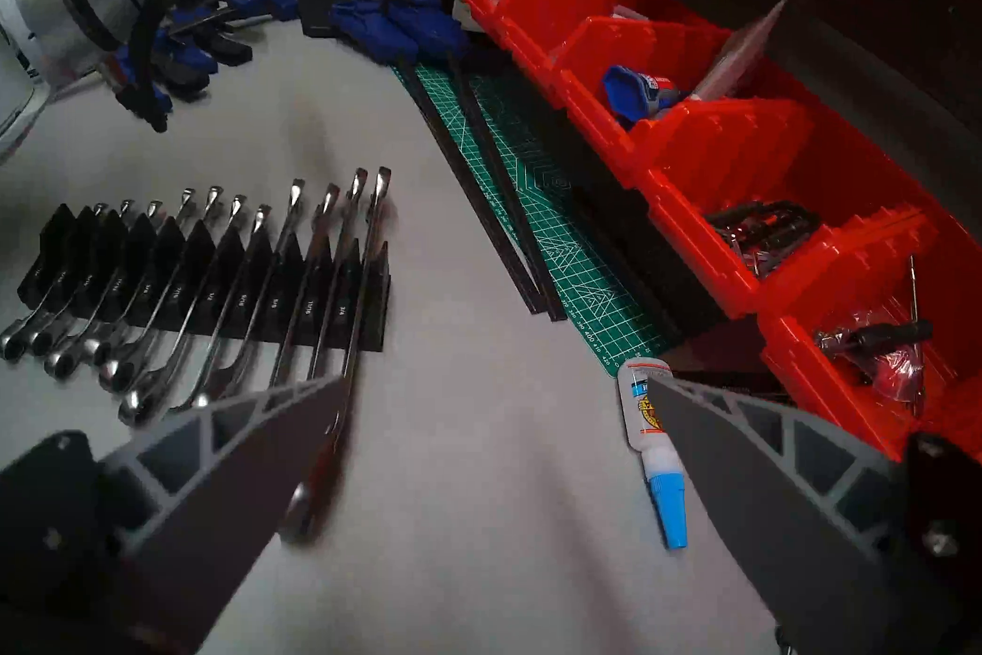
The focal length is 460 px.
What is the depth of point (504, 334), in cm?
29.9
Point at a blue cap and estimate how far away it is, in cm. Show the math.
Position in the image: (665, 485)
Edge pixels: (665, 473), (674, 548)
Span in pixels = sqrt((674 - 665)**2 + (548 - 473)**2) = 76 px
Actual span ~ 3.9 cm
Distance from the camera = focal length * actual span / span in pixels = 460 * 3.9 / 76 = 23.6 cm
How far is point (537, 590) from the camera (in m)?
0.20
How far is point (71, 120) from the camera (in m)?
0.34
